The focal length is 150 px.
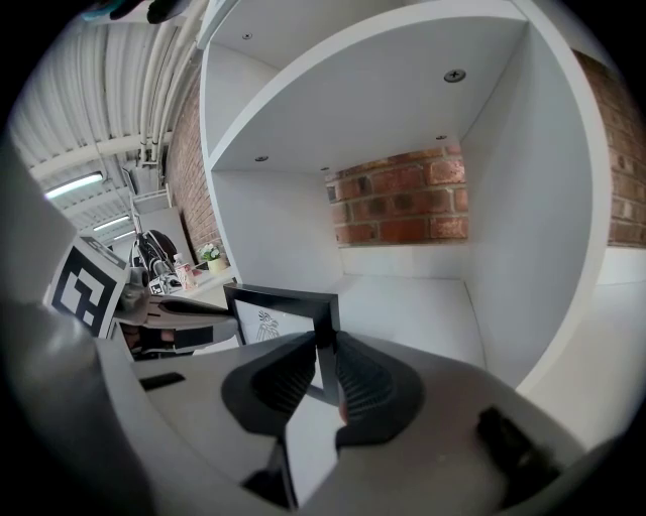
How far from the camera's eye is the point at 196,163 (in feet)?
2.85

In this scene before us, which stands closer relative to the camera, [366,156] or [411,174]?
[366,156]

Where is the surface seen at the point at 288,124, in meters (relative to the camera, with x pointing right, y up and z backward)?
(-0.029, 0.103, -0.096)

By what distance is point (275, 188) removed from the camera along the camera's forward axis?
20.5cm

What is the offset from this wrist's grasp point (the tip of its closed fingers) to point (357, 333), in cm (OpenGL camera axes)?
(5.0, -4.9, -7.9)

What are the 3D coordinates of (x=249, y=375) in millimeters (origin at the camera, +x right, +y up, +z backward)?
(-31, -49, -49)

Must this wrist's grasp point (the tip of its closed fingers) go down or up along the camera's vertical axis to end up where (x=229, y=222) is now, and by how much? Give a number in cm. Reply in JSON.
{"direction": "up", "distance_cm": 9.1}

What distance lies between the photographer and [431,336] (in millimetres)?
146

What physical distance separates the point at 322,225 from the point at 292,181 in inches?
4.05

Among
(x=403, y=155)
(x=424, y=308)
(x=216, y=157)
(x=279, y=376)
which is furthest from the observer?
(x=403, y=155)

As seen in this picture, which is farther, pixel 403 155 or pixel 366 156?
pixel 403 155

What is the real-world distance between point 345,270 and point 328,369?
0.27 m

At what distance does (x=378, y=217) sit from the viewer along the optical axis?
0.36 m

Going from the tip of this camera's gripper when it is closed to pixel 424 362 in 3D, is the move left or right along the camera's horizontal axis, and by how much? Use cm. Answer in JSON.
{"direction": "right", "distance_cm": 5.4}

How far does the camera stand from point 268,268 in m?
0.20

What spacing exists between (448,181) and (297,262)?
345mm

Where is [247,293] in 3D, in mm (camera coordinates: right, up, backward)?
(-78, -39, -142)

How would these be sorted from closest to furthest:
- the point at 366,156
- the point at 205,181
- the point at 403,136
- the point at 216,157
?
1. the point at 216,157
2. the point at 403,136
3. the point at 366,156
4. the point at 205,181

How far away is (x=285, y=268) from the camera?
8.80 inches

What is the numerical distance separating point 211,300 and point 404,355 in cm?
81.8

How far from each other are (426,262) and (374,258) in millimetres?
102

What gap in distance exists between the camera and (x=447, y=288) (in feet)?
0.70

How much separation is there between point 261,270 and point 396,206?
1.030ft

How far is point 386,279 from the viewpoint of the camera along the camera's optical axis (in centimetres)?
29.4

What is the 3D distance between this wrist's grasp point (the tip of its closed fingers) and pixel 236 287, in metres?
0.10

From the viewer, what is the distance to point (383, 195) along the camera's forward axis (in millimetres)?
335

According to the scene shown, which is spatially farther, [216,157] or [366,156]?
[366,156]
